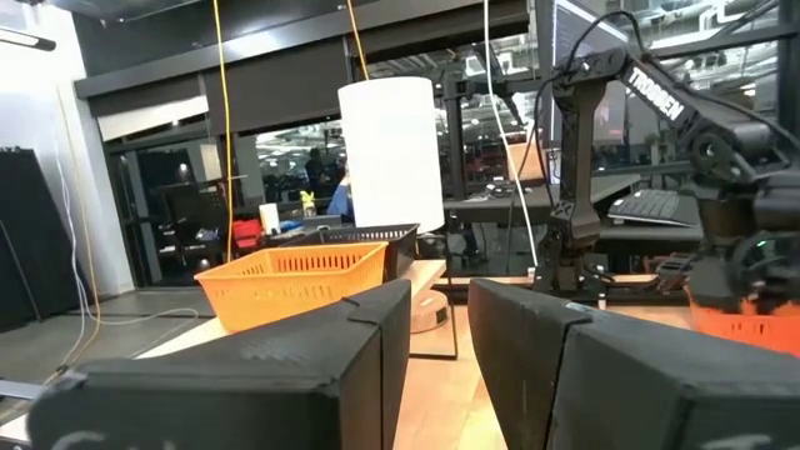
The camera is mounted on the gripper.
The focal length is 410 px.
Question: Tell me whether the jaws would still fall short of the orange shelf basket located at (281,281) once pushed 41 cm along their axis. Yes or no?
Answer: No

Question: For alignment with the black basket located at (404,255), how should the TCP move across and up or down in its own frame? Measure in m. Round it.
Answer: left by 0.01 / down by 0.14

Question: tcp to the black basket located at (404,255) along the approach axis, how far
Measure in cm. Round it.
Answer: 36

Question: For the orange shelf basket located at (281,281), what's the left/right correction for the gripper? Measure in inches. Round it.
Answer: left by 5

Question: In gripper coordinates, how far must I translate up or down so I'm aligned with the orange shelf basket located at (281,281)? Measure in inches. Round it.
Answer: down by 5

